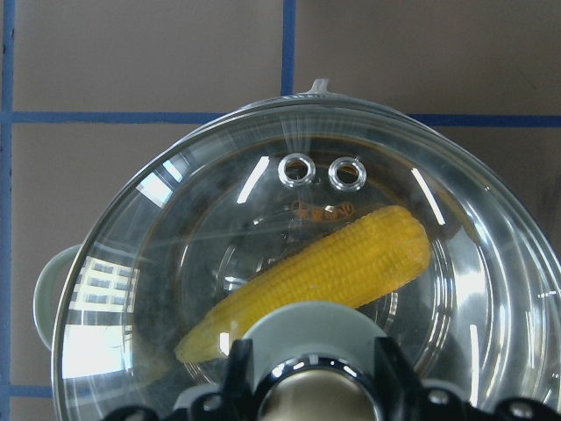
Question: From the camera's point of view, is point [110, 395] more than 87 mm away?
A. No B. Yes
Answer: B. Yes

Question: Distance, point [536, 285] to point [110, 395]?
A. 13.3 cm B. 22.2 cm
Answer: B. 22.2 cm

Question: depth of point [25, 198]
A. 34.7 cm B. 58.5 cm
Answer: A. 34.7 cm

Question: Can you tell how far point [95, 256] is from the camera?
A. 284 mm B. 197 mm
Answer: B. 197 mm

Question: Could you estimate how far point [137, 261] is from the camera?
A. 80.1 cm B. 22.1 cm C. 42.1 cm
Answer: B. 22.1 cm

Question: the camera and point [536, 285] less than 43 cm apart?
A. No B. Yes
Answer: B. Yes

